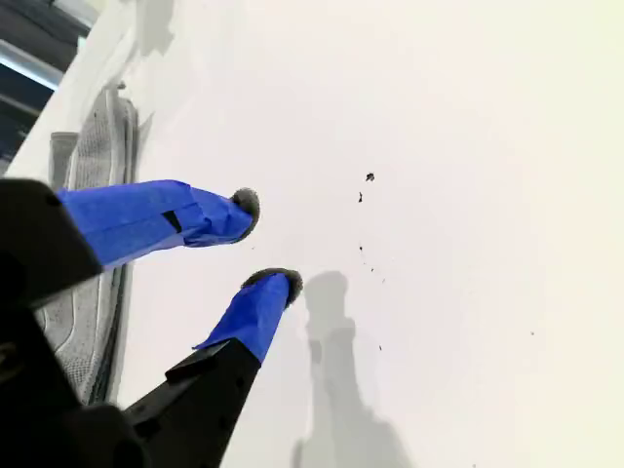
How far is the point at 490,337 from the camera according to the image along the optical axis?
11.5 centimetres

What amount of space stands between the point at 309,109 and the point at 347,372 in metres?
0.117

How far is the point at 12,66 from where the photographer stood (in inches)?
75.05

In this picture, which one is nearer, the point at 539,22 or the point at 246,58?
the point at 539,22

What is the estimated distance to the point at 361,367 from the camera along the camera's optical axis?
0.140 meters

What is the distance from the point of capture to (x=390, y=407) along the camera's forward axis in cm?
12.9

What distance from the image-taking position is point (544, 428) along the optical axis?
0.101m

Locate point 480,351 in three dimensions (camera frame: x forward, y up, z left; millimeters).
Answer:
(116, -31, -43)

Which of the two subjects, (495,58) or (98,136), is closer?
(495,58)

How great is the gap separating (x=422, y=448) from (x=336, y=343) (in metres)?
0.042

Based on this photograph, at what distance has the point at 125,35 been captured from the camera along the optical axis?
46.5 centimetres

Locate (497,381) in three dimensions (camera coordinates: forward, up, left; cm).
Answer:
(11.1, -3.7, -4.6)

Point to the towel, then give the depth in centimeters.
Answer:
(93, 166), 34.4 centimeters

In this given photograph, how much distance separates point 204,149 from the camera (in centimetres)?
25.8

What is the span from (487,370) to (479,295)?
2.0cm

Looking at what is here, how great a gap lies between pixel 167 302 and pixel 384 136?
143 millimetres

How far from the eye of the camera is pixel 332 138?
0.182 meters

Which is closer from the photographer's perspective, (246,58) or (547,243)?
(547,243)
